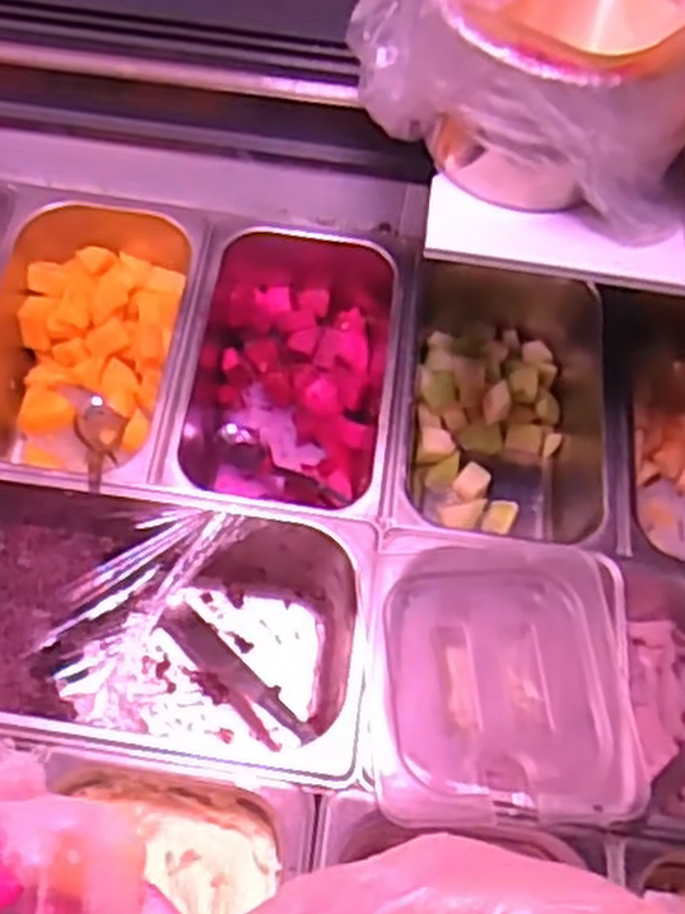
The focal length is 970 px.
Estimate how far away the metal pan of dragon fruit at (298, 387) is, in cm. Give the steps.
Edges: (309, 236), (271, 502)
True size: about 21.1 cm
Apparent size = sqrt((309 - 271)^2 + (502 - 236)^2) = 269 px
Distance = focal length * true size / apparent size = 970 * 21.1 / 269 = 76.1 cm
